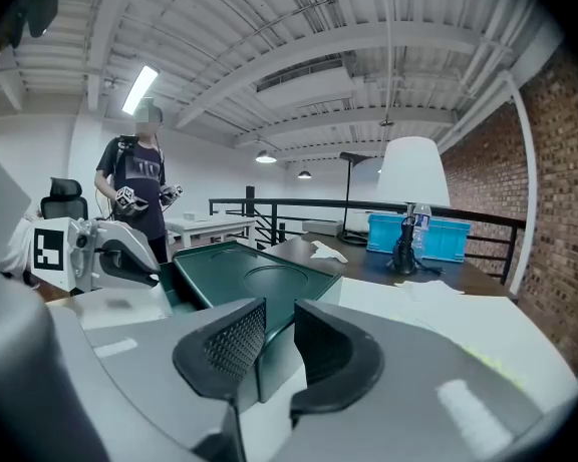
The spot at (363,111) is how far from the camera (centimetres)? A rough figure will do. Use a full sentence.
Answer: The distance from the camera to the spot at (363,111) is 302 centimetres.
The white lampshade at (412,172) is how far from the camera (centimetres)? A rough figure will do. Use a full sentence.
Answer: The distance from the camera to the white lampshade at (412,172) is 33 centimetres.
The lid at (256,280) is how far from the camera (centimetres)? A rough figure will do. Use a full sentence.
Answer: The distance from the camera to the lid at (256,280) is 18 centimetres.
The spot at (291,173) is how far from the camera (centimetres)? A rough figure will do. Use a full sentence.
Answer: The distance from the camera to the spot at (291,173) is 587 centimetres.
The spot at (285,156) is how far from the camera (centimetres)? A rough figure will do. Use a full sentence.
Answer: The distance from the camera to the spot at (285,156) is 539 centimetres.
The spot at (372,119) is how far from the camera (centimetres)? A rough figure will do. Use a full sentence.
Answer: The distance from the camera to the spot at (372,119) is 299 centimetres.
